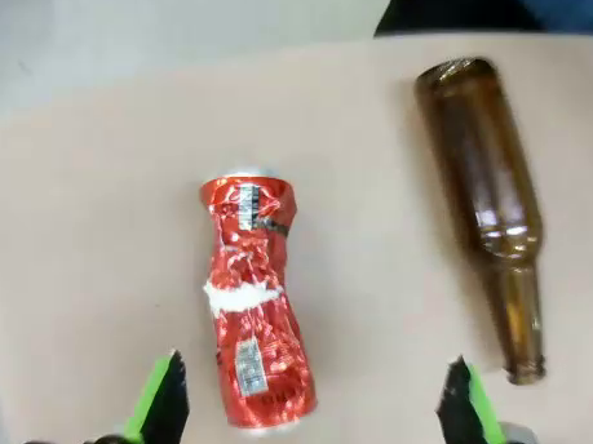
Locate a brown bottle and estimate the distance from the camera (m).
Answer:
(494, 220), 0.238 m

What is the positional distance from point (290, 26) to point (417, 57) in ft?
3.07

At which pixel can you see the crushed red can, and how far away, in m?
(255,305), 0.229 m

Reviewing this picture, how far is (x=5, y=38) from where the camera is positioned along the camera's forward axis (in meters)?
1.08

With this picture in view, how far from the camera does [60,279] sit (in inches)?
10.42

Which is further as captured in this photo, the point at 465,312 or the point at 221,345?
the point at 465,312

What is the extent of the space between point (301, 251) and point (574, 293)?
0.635 feet

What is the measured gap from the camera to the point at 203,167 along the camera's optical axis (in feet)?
0.90

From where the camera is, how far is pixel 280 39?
1.13 metres

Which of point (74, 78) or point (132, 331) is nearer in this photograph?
point (132, 331)

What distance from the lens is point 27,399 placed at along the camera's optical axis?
0.846ft

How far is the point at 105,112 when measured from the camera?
274 mm

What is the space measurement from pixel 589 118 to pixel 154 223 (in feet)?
1.03

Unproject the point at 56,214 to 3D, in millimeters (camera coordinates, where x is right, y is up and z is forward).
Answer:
(-150, 7, 267)

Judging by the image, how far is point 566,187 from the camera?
0.948 feet

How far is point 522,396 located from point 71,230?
12.40 inches

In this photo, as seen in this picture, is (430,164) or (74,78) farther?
(74,78)

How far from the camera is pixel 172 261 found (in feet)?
0.88

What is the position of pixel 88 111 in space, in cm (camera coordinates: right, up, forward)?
(-13.1, 7.2, 27.3)
